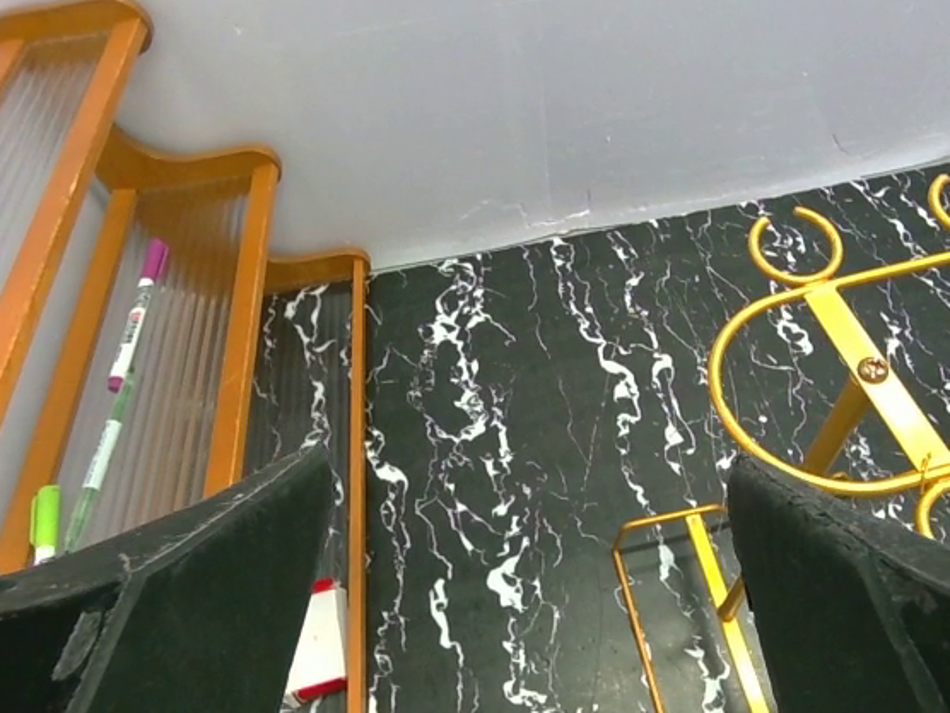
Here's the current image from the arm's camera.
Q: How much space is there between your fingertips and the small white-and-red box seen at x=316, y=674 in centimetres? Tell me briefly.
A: I estimate 40.1 cm.
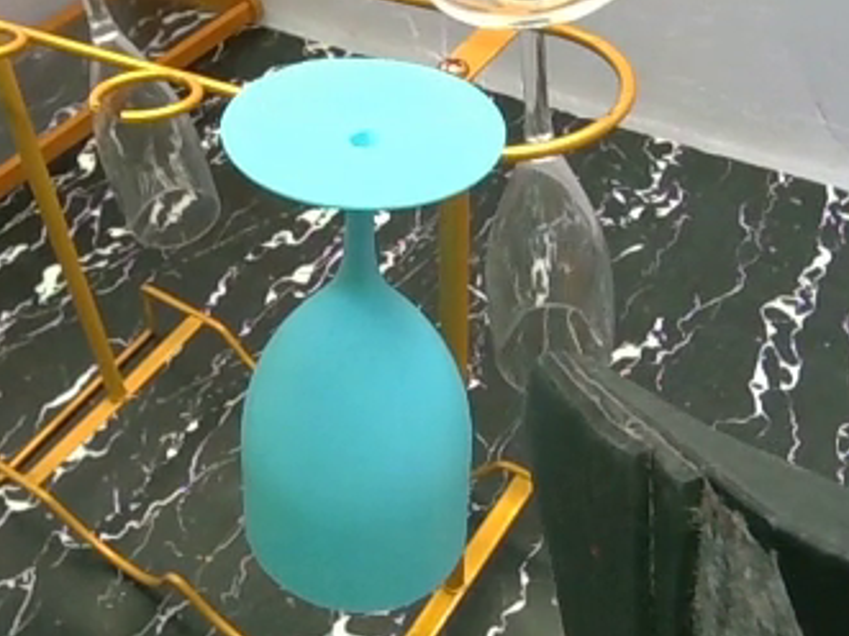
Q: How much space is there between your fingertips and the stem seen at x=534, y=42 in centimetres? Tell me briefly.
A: I estimate 21.5 cm.
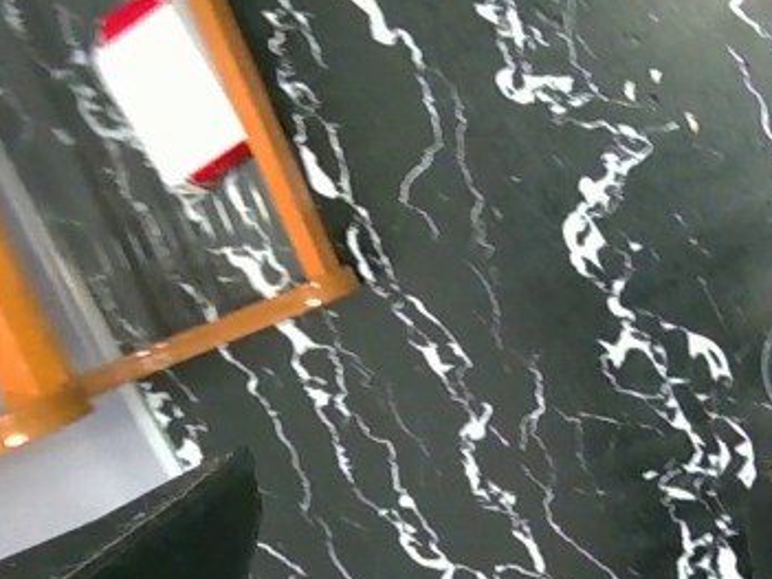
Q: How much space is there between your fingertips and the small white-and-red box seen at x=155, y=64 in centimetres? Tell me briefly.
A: I estimate 30.9 cm.
